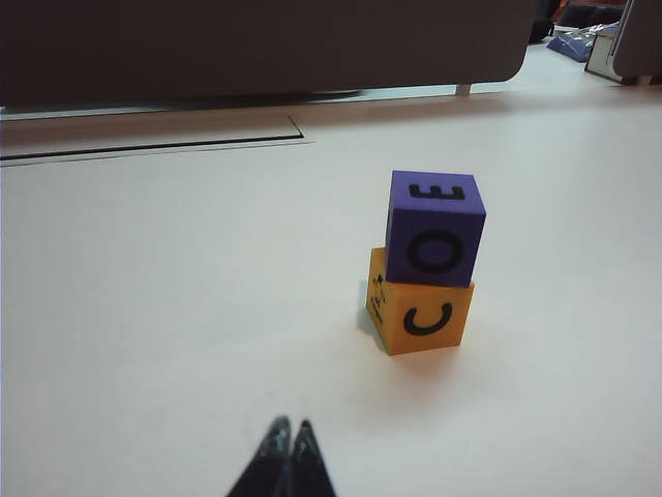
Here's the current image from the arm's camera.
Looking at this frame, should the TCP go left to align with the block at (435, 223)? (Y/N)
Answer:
N
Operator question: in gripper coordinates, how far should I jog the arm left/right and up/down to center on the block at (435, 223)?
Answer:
right: 60mm; down: 33mm
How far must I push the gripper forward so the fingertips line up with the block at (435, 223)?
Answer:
169mm
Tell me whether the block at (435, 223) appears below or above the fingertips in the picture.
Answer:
above
